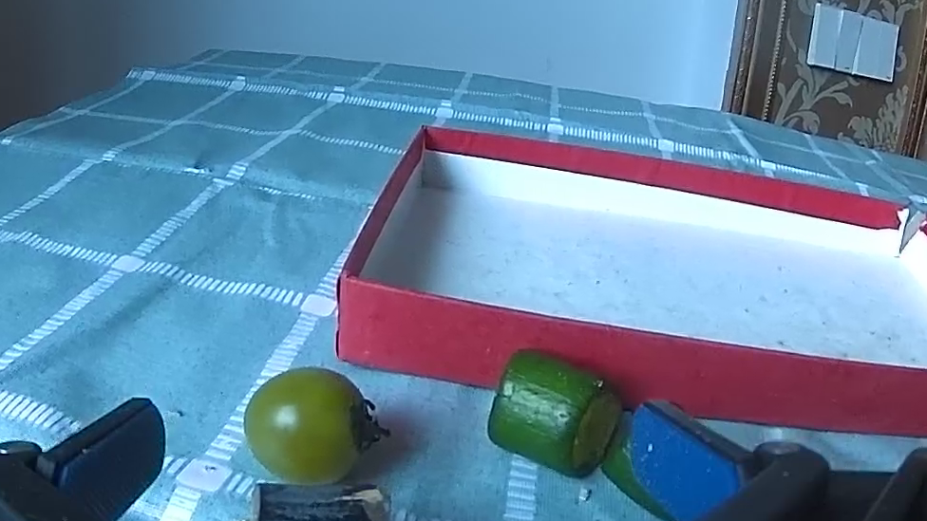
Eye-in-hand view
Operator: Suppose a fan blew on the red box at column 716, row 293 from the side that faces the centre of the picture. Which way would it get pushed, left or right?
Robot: Right.
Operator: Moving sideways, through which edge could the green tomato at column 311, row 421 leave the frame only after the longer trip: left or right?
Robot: Right.
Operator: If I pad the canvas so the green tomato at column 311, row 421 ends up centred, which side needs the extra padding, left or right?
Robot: Left.
